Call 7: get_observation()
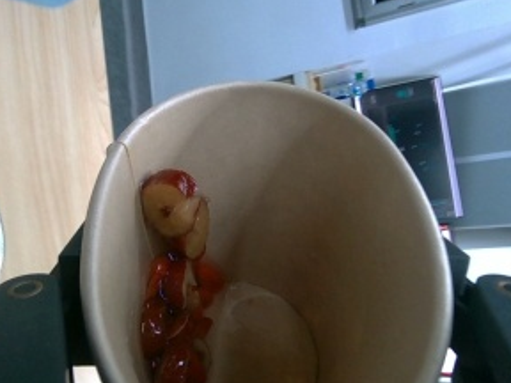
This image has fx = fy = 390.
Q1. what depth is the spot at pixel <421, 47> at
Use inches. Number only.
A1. 53.8

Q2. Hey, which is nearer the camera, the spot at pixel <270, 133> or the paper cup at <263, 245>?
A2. spot at pixel <270, 133>

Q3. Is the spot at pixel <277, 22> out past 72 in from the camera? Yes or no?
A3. No.

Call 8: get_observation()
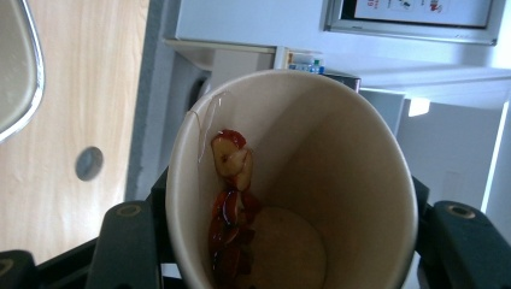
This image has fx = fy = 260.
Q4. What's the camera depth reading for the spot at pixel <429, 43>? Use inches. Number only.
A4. 50.5

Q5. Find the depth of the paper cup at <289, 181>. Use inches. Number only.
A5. 6.1

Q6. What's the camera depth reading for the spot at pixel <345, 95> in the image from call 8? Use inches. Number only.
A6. 3.9

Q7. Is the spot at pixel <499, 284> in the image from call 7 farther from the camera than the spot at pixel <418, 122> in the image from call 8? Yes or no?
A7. No.

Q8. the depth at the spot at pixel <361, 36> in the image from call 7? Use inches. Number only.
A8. 54.3

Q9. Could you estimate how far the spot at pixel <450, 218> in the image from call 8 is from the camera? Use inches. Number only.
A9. 2.5

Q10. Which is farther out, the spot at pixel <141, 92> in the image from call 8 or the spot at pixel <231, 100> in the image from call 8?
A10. spot at pixel <141, 92> in the image from call 8

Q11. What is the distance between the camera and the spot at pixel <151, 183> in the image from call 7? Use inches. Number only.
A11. 3.7

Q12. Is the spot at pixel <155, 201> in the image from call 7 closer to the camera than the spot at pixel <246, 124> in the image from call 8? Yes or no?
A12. Yes.

